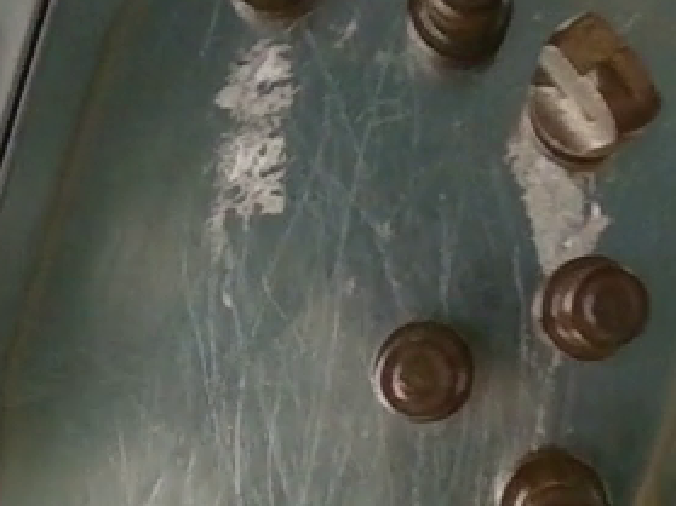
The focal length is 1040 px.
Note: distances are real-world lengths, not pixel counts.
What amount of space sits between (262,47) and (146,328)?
46 mm

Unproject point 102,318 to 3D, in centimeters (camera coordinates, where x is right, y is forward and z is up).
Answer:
(-3.4, 16.3, -1.0)

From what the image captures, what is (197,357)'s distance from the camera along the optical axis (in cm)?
16.2

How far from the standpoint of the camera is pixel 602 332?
13.6 centimetres

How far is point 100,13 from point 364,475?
0.262 feet

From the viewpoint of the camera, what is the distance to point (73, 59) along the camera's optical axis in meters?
0.164

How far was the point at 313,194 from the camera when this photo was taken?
162 millimetres

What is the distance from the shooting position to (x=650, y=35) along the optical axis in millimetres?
159

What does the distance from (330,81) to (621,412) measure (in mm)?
68

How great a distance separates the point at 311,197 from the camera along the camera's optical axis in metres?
0.162

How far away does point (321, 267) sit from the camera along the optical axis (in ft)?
0.530

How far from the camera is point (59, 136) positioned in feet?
0.538

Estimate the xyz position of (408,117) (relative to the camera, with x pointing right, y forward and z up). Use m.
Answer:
(0.011, 0.161, 0.021)

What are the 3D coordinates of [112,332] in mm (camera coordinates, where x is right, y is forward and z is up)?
(-33, 163, -12)

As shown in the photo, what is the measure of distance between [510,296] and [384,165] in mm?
28

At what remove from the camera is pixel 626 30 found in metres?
0.160

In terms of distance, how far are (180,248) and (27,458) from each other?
3.9 centimetres

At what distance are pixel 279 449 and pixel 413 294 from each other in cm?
3.1
